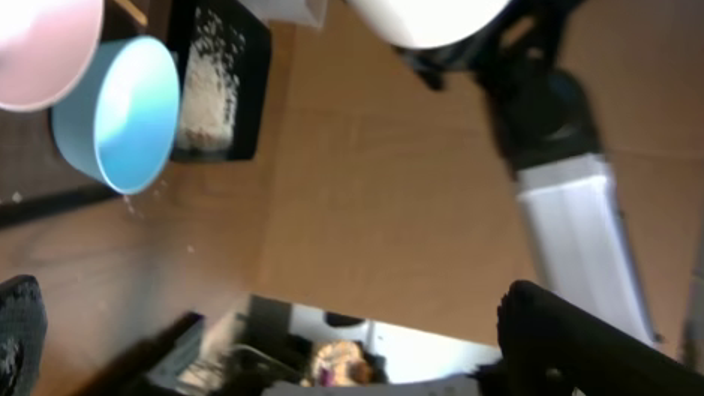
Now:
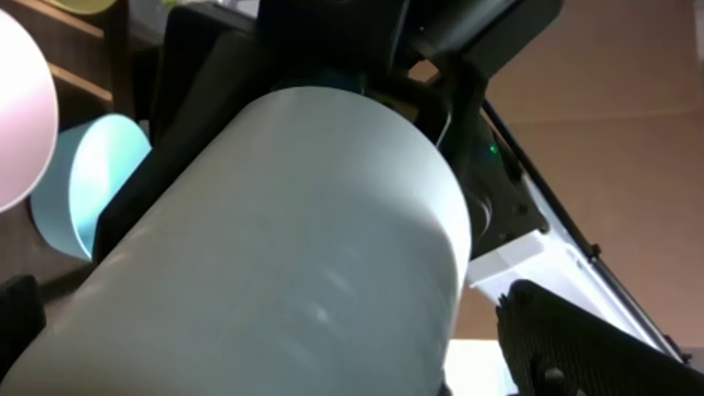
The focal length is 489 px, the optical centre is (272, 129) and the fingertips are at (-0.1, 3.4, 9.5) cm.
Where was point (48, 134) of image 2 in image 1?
[88, 42]
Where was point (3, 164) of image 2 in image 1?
[38, 63]
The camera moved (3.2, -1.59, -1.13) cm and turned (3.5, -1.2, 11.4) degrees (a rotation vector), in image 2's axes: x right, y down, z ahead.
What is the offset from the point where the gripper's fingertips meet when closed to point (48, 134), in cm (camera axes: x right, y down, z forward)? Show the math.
In image 1: (88, 42)
Lens distortion: small
Corrected for the turn = (88, 42) rotated by (-3.5, 1.2, -11.4) degrees = (90, 109)
Shift in x = 90 - 48 = 42 px
Pixels from centre = 90 - 272 = -182 px
Depth = (focal length × move right - pixels from centre × move ahead) / shift = (489 × 3.2 - (-182) × (-1.13)) / 42 = (1564.8 - 205.66) / 42 = 1359.14 / 42 = 32.4 cm
Right of the camera = (x - centre x) × depth / focal length = (48 - 272) × 32.4 / 489 = -14.8 cm
Down from the camera = (y - centre y) × depth / focal length = (134 - 129) × 32.4 / 489 = 0.3 cm
Offset = (right, down, depth) - fingertips = (-14.8, 0.3, 32.4) - (-0.1, 3.4, 9.5) = (-14.7, -3.1, 22.9) cm
Between the fingers? no
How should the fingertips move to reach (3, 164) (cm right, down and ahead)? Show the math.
In image 1: (38, 63)
Lens distortion: small
Corrected for the turn = (38, 63) rotated by (-3.5, 1.2, -11.4) degrees = (46, 139)
Shift in x = 46 - 3 = 43 px
Pixels from centre = 46 - 272 = -226 px
Depth = (focal length × move right - pixels from centre × move ahead) / shift = (489 × 3.2 - (-226) × (-1.13)) / 43 = (1564.8 - 255.38) / 43 = 1309.42 / 43 = 30.5 cm
Right of the camera ≈ -17.0 cm
Down from the camera ≈ 2.1 cm
Offset = (right, down, depth) - fingertips = (-17.0, 2.1, 30.5) - (-0.1, 3.4, 9.5) = (-16.9, -1.3, 21.0) cm
Between the fingers? no
